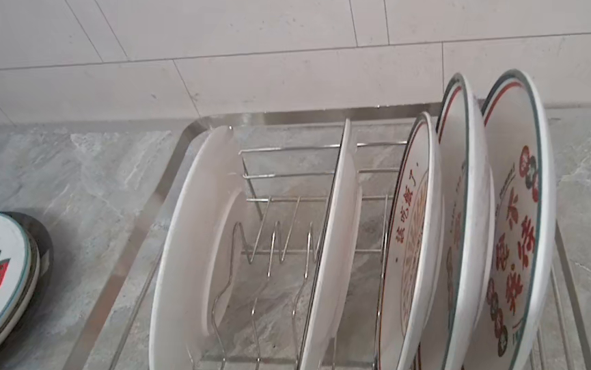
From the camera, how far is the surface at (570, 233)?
385 mm

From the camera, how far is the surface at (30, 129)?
760 mm

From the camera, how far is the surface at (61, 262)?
543 mm

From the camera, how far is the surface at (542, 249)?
180 mm

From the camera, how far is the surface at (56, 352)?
468 mm

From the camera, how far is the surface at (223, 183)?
319 mm

